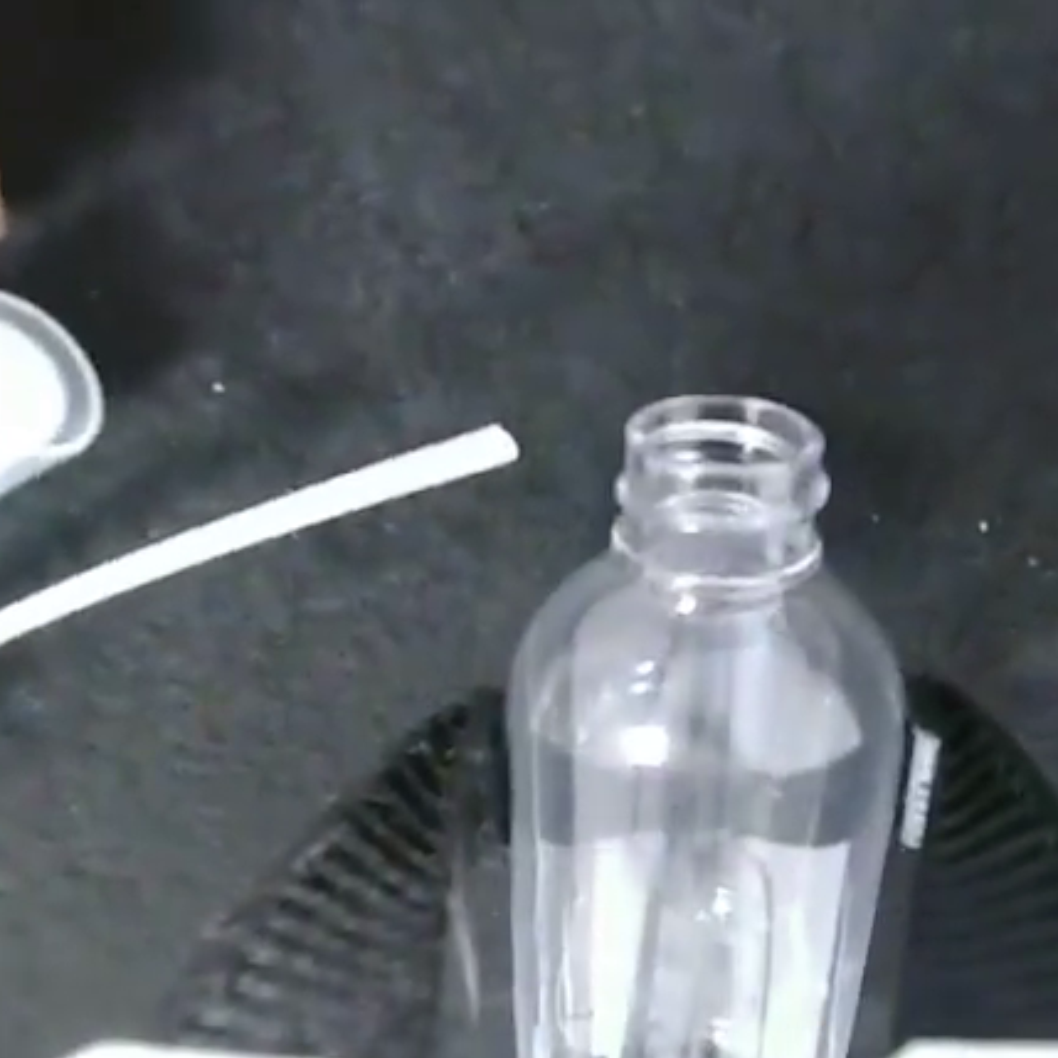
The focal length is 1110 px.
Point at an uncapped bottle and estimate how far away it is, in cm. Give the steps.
Pixel: (701, 593)
Edge pixels: (509, 790), (901, 790)
Span in the image = 901 − 509 = 392 px
Physical span ≈ 4.2 cm
Depth = focal length × physical span ÷ span in the image = 1110 × 4.2 ÷ 392 = 11.9 cm
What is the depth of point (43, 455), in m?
0.118
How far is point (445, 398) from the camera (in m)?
0.125
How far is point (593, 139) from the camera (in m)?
0.110
